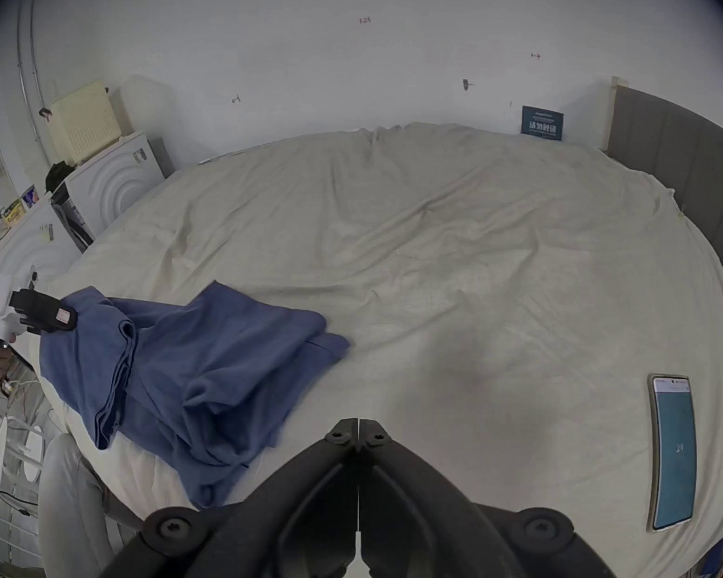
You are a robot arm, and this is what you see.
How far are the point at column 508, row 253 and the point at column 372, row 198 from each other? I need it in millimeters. I'd say 240 mm.
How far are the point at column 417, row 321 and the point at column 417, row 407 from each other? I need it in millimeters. I'd say 86 mm.
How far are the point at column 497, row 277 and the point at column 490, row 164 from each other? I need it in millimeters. I'd say 373 mm.
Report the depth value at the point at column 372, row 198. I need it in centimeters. Maybe 43.5 cm.
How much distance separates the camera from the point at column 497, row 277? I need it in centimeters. About 27.5 cm from the camera.
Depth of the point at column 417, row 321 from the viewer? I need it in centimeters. About 25.5 cm from the camera.
